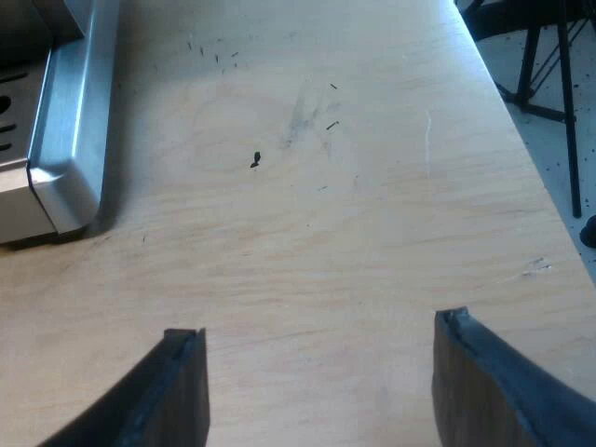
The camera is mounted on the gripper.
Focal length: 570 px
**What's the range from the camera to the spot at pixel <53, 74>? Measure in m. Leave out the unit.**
0.377

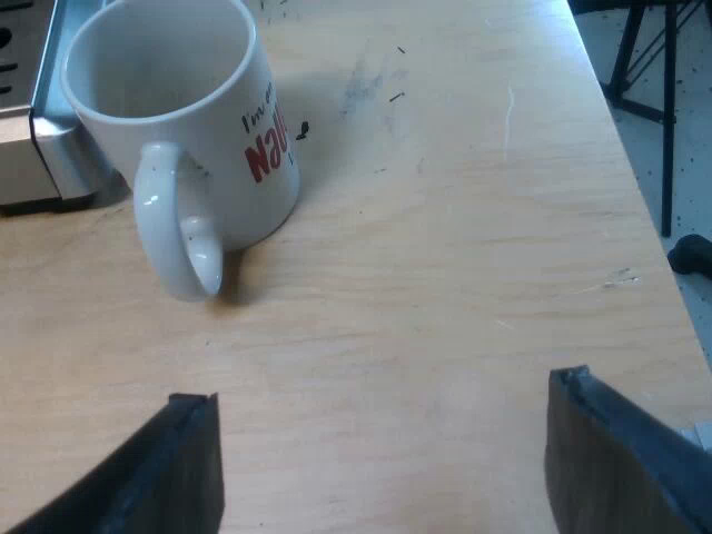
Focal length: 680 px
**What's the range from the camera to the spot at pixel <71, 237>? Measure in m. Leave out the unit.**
0.358

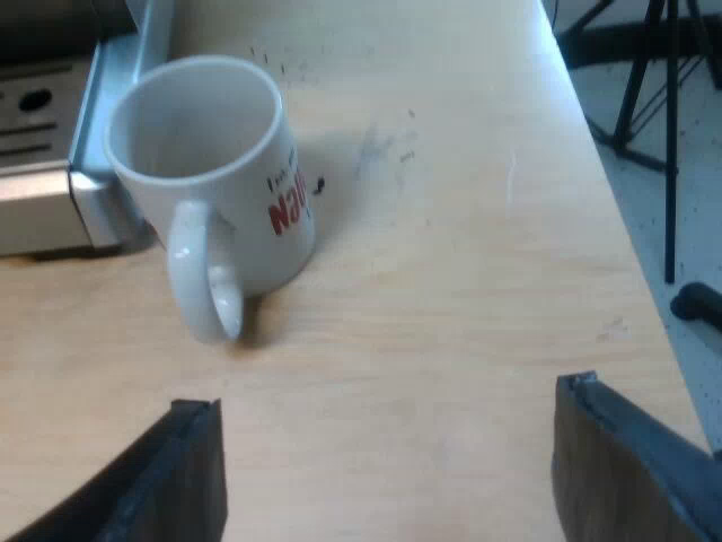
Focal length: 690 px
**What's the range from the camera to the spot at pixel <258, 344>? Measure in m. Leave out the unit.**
0.353

